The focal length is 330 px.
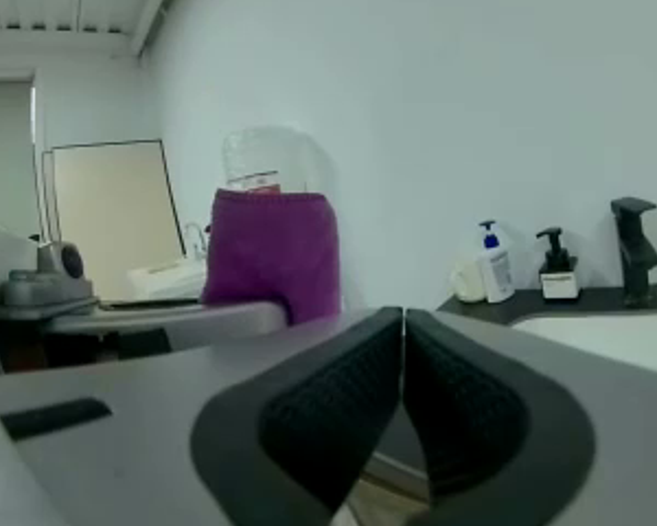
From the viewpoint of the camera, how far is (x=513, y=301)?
656 mm

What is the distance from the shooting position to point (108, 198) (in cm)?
263.2

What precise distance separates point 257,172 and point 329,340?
3.340 ft

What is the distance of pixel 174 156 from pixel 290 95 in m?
1.716

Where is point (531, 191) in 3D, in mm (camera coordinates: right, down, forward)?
(421, -128, 601)

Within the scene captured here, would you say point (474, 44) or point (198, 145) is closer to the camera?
point (474, 44)

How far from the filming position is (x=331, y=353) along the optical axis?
0.090 meters

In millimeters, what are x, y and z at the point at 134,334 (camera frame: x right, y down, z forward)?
(-78, 32, 136)

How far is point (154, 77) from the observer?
8.502 feet

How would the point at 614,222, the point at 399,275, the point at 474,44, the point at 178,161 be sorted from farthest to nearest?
1. the point at 178,161
2. the point at 399,275
3. the point at 474,44
4. the point at 614,222

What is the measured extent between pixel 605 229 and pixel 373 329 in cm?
65.9

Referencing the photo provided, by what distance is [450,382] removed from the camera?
0.089 meters

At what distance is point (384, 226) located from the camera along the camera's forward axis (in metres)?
0.962

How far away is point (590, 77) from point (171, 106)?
8.711 feet

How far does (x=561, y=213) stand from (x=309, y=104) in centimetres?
85.7

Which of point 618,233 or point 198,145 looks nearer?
point 618,233

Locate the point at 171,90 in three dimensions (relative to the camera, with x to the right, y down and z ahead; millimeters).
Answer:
(-1245, -1200, 2232)

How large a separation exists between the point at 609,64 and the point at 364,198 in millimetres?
735

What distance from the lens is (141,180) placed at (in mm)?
2713

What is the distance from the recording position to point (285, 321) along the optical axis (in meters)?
0.172

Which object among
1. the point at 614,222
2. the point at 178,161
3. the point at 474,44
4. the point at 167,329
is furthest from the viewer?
the point at 178,161

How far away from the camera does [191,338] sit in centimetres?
14.7

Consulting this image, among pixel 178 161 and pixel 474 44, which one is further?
pixel 178 161
